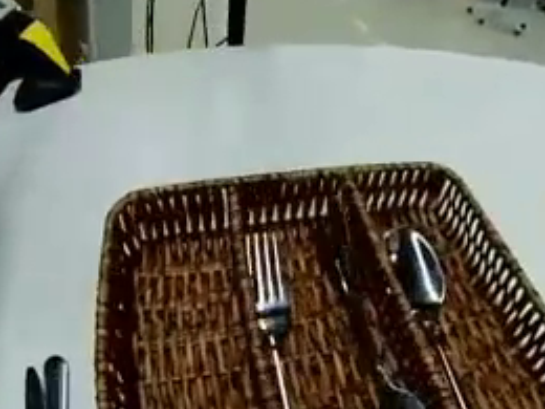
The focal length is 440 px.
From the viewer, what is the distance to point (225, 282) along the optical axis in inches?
11.83

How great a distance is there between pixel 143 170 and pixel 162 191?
0.384 ft

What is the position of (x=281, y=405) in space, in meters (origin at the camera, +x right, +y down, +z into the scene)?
(0.000, 0.109, 0.229)

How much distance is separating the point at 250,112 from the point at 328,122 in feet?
0.28

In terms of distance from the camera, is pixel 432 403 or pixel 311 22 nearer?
pixel 432 403

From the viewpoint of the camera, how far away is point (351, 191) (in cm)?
30.1

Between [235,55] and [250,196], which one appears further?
[235,55]

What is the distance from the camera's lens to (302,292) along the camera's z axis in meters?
0.29

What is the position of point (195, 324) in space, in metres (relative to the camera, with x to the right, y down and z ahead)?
(-0.052, 0.073, 0.275)

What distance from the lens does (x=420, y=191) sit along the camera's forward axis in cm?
33.1

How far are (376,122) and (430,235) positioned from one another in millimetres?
180

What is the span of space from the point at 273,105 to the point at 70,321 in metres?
0.31

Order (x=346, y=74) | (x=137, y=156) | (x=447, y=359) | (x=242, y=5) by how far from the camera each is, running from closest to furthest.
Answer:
(x=447, y=359) → (x=137, y=156) → (x=346, y=74) → (x=242, y=5)

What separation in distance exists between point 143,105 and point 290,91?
0.570 feet

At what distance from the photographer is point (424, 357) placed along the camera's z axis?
20.5cm

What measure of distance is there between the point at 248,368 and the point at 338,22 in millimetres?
2996

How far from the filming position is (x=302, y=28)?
2761 millimetres

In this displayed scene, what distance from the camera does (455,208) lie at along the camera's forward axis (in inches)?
12.12

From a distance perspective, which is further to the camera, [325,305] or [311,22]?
[311,22]

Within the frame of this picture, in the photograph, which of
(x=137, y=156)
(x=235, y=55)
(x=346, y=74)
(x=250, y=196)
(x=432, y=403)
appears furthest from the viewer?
(x=235, y=55)

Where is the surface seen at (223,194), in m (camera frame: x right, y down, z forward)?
(-0.035, -0.008, 0.307)

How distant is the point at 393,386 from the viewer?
22.6cm

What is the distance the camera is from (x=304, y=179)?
1.023 feet
